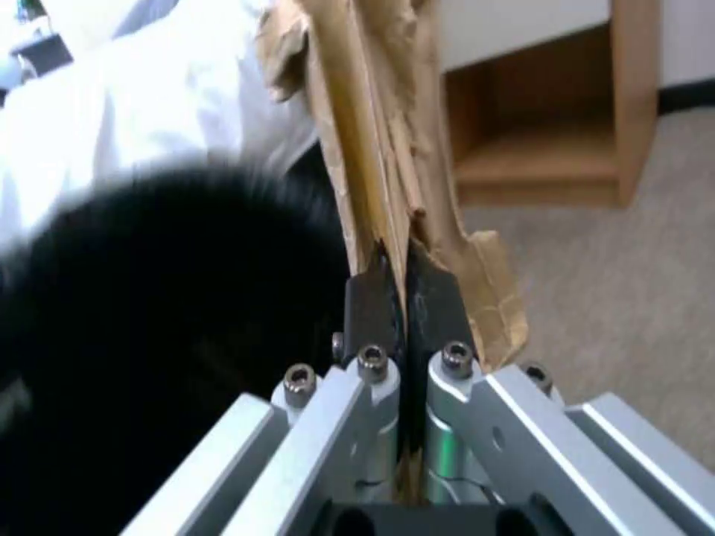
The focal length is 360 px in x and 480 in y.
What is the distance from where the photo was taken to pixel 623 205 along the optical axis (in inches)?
27.89

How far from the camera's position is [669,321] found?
1.713 feet

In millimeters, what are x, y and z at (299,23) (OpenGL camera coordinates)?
(-22, 69, -136)

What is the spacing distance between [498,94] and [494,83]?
1.10 inches

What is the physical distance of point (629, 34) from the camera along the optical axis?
0.629m

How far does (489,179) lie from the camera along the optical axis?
87.9cm

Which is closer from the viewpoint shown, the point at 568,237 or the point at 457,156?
the point at 568,237

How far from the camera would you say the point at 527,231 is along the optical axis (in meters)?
0.791

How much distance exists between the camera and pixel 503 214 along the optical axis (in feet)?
2.843

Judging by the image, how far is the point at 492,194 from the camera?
89.7 centimetres

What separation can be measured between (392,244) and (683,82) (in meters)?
1.050

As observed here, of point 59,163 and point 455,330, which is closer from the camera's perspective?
point 455,330

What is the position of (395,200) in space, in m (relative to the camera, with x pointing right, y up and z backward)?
(0.013, 0.018, -0.129)

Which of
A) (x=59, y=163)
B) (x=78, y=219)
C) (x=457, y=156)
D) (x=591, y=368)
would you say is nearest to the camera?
(x=78, y=219)

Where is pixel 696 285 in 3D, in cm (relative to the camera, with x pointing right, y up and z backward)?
(51.0, -2.0, -54.2)

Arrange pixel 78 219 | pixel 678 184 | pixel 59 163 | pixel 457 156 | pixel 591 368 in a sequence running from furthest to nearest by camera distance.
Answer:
pixel 457 156
pixel 678 184
pixel 591 368
pixel 59 163
pixel 78 219

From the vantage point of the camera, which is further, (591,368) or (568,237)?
(568,237)

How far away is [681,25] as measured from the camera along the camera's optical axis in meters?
0.783

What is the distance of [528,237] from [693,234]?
260 mm

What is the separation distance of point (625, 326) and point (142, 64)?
76.4 cm

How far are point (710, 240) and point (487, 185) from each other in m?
0.417

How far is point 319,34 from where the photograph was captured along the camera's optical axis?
13.7 cm

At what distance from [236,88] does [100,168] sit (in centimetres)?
21.8
